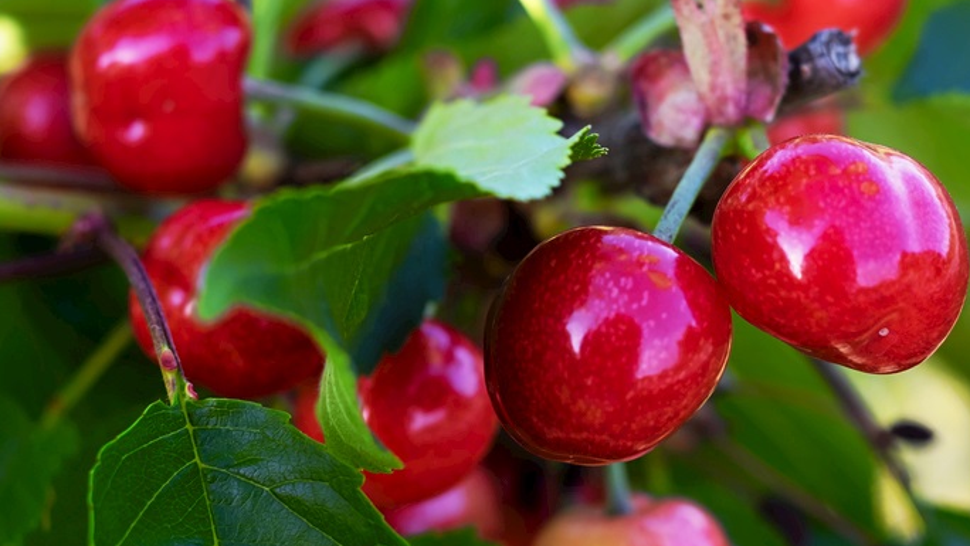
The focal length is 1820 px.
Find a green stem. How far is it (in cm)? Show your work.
Pixel: (331, 107)
Edge pixels: (244, 82), (414, 129)
Apparent size = sqrt((414 - 244)**2 + (129 - 82)**2) = 176 px
Physical size ~ 1.9 cm
Depth = focal length * physical size / apparent size = 1820 * 1.9 / 176 = 19.6 cm
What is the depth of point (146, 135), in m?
0.187
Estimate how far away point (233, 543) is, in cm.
15.5
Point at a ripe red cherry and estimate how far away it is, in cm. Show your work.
Pixel: (844, 253)
Edge pixels: (725, 192), (957, 311)
Apparent size = sqrt((957 - 725)**2 + (311 - 192)**2) = 261 px
Physical size ~ 2.1 cm
Depth = focal length * physical size / apparent size = 1820 * 2.1 / 261 = 14.6 cm
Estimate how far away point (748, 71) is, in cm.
16.9
